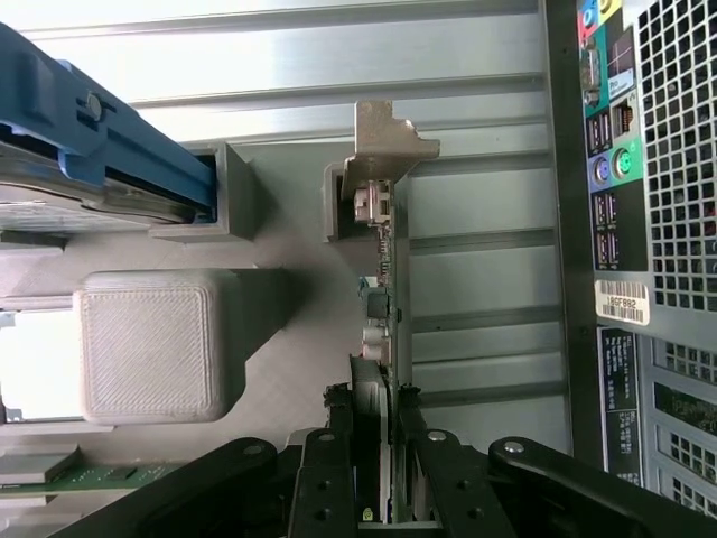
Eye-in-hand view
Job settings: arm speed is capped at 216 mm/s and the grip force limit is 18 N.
The point at (385, 324) is less than 7.5 centimeters from camera, true? Answer yes or no.
Answer:
no
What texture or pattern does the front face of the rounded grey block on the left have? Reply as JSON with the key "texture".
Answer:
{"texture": "fine woven mesh"}
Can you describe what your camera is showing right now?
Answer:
A black gripper holds a circuit board with a metal bracket edge-on above a grey surface, with a blue-framed object and a rounded grey block on the left and a panel of computer ports and metal mesh on the right.
The surface at (262, 87) is how far from the surface at (147, 493)? (in centimetres)
Answer:
19.5
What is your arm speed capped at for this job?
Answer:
216 mm/s
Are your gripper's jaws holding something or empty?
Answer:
Holding a circuit board
